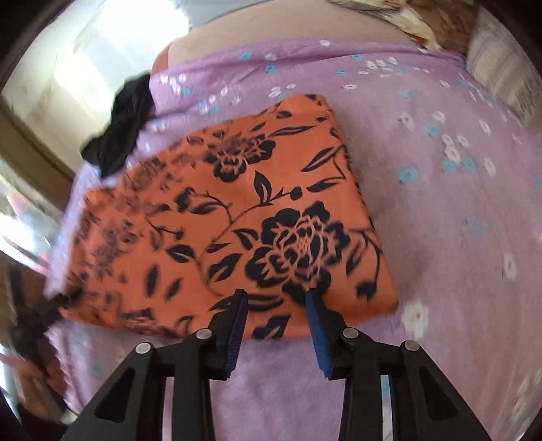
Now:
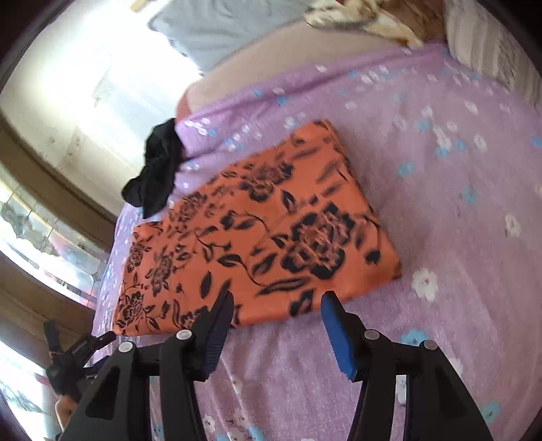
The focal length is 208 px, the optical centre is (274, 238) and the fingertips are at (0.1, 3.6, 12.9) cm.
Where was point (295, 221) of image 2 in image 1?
[268, 217]
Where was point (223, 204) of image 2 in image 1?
[182, 177]
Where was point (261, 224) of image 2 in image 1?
[224, 211]
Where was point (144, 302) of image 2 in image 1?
[88, 285]
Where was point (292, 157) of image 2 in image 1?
[274, 133]
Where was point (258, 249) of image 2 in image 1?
[218, 245]
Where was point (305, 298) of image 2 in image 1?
[276, 326]
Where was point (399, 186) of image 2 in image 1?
[399, 193]
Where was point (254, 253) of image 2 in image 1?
[211, 249]
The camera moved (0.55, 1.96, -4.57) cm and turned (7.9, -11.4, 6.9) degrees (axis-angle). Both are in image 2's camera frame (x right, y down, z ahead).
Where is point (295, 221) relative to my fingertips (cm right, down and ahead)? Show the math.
Same point in image 1: (268, 217)
Lens distortion: small
With the camera's turn undone = (268, 217) rotated by (-7.9, 11.4, -6.9) degrees = (309, 244)
Shift in y = 244 - 221 = 23 px
Pixels from centre = 244 - 238 = 6 px
Depth = (focal length * move down - pixels from centre * move ahead) / shift = (208 * 1.96 - 6 * (-4.57)) / 23 = (407.68 - (-27.42)) / 23 = 435.1 / 23 = 18.9 cm
Right of the camera = (x - centre x) * depth / focal length = (295 - 274) * 18.9 / 208 = 1.9 cm
Down from the camera = (y - centre y) * depth / focal length = (221 - 238) * 18.9 / 208 = -1.5 cm
Offset = (right, down, depth) - fingertips = (1.9, -1.5, 18.9) - (0.1, 3.6, 12.9) = (1.8, -5.1, 6.0) cm
Between the fingers? no
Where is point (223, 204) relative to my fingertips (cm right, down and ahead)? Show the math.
Same point in image 1: (182, 177)
Lens distortion: too large to triangulate
Estimated depth ~ 29.0 cm
Right of the camera ~ -7.3 cm
Down from the camera ~ -4.9 cm
Offset = (right, down, depth) - fingertips = (-7.3, -4.9, 29.0) - (0.1, 3.6, 12.9) = (-7.4, -8.5, 16.1) cm
Between the fingers? no
